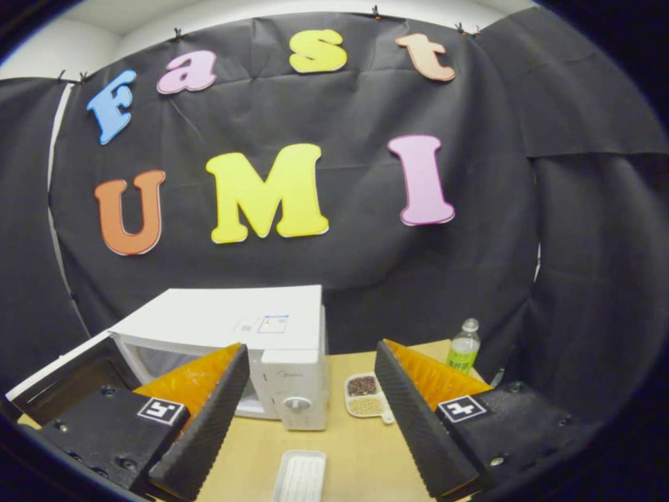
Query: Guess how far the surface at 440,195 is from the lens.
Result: 70.9cm.
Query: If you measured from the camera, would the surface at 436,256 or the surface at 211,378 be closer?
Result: The surface at 211,378.
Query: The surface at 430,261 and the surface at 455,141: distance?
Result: 44.4cm.
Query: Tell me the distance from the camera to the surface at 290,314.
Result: 44.9cm.
